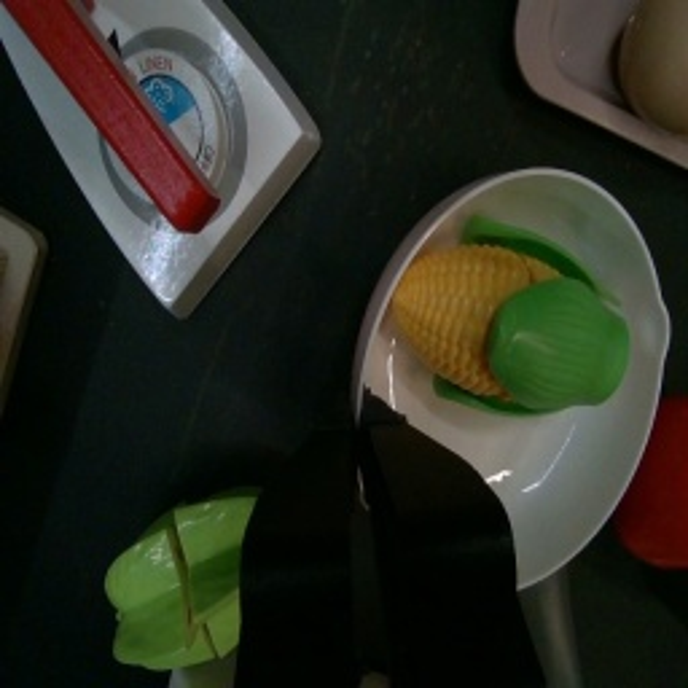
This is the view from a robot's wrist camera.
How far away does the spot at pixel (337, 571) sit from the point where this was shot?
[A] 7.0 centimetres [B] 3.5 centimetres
A
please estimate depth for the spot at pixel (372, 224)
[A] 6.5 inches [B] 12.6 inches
A
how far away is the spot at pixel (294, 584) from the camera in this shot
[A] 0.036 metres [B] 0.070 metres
B
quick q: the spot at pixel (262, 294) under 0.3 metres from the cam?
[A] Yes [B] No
A
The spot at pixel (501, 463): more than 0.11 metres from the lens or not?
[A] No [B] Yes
B
